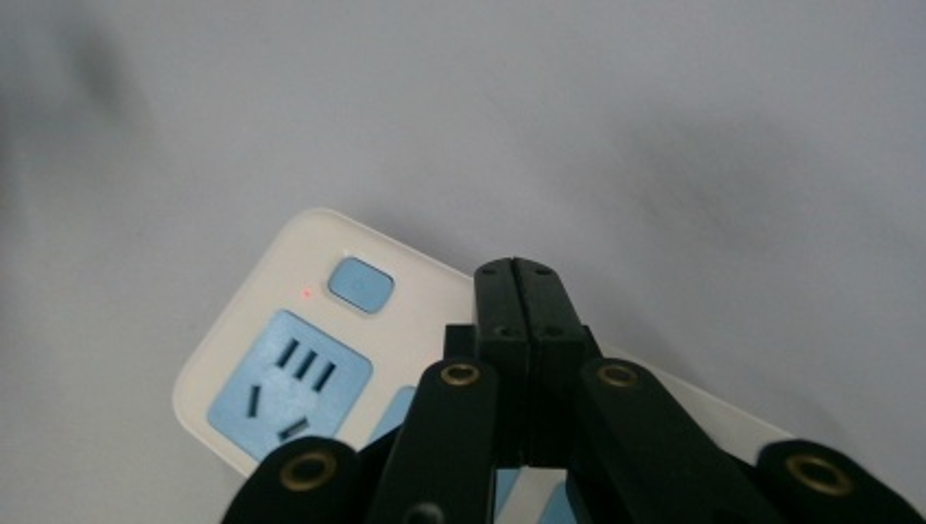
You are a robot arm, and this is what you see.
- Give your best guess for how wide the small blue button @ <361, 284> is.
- Looks like 0.4 inches.
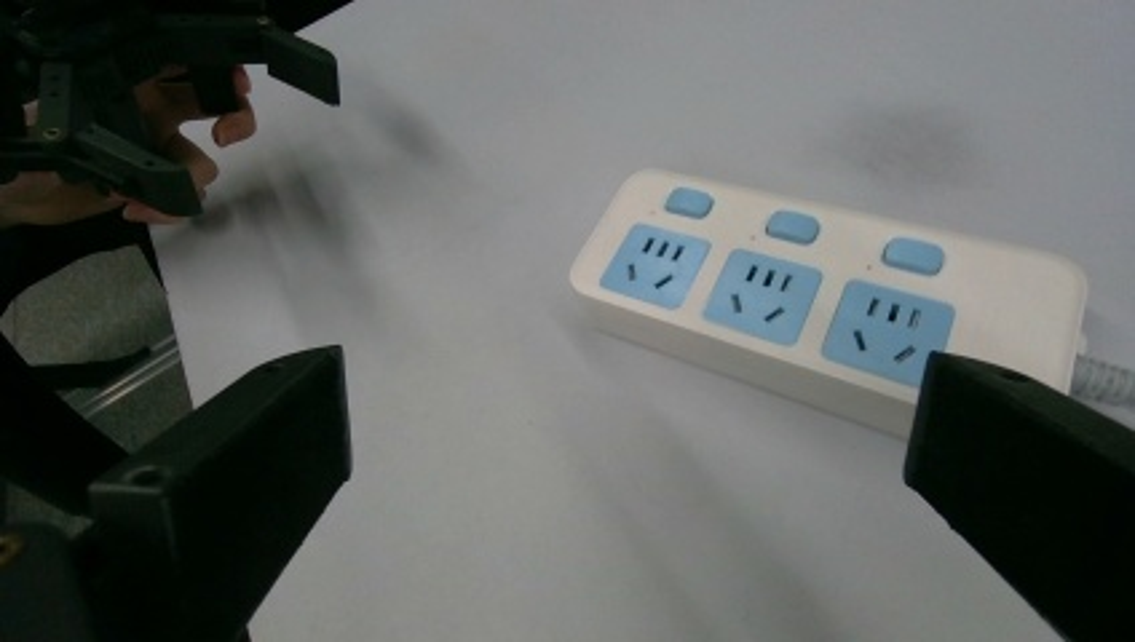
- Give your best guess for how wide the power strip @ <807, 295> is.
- Looks like 2.8 inches.
